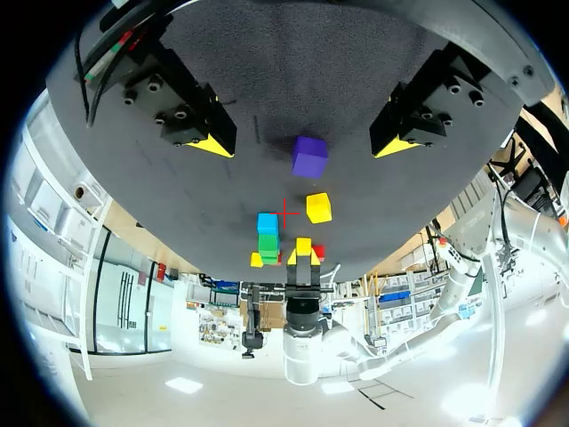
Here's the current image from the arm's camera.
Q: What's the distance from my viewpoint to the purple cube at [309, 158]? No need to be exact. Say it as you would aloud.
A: Seventeen centimetres
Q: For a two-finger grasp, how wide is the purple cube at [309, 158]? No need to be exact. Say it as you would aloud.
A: Three centimetres
